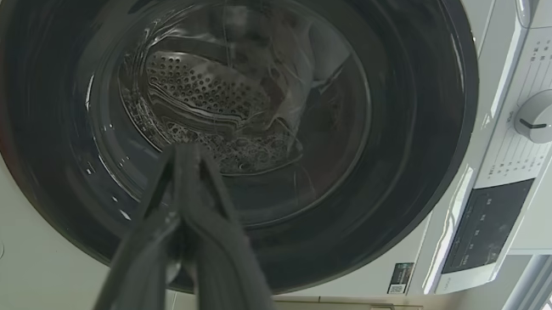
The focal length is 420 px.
> Which is the far one, the point at 38,49 or the point at 233,70?
the point at 233,70
> Give me the depth of the point at 391,256. Report lengths in cm.
59.0 cm
> Which of these is closer to the viewer: the point at 544,150 or the point at 304,65?
the point at 304,65
> If I drew a straight line from the point at 233,70 to the point at 304,65, how long would it be in cm?
7.5 cm
> How far away from the viewer does the point at 75,206 sit in cm?
45.3 cm
> From where this photo was taken, how far away is the point at 500,14 in cm?
41.5 cm
